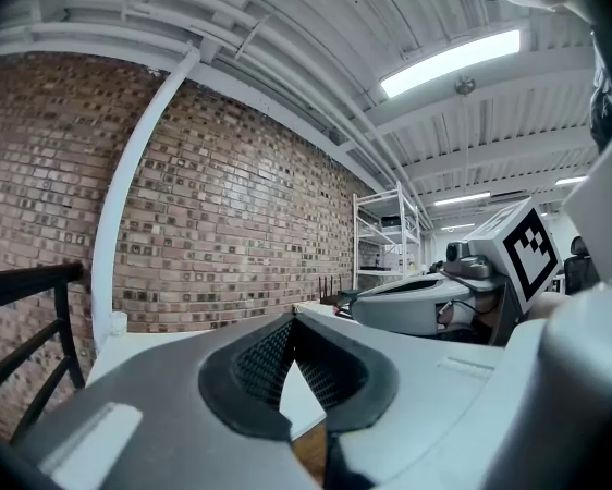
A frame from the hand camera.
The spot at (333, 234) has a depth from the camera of 6 feet.
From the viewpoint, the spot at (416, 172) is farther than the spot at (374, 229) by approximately 4 feet.
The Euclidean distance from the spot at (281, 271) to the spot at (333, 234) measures 3 feet.
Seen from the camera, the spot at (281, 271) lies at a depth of 4 feet.
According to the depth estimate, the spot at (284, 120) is 5 feet from the camera.
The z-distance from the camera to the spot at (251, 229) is 4 feet.
